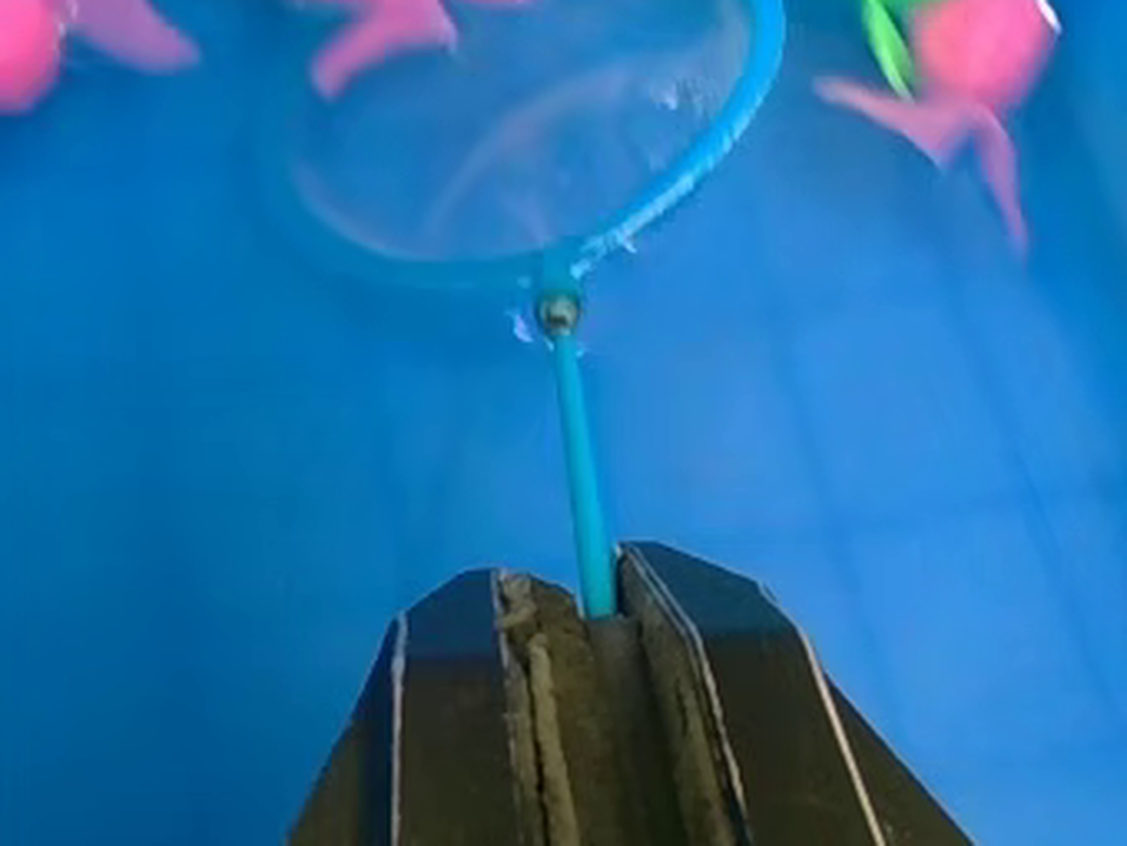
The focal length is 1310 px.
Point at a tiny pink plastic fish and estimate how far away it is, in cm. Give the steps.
Position in the image: (989, 34)
Endpoints: (929, 155), (1048, 4)
Size in pixels = √((1048 - 929)² + (155 - 4)²) = 192 px
Actual size ≈ 2.8 cm
Distance from the camera = focal length × actual size / size in pixels = 1310 × 2.8 / 192 = 19.1 cm
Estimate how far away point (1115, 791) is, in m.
0.16
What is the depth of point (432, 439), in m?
0.16
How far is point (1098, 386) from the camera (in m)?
0.18
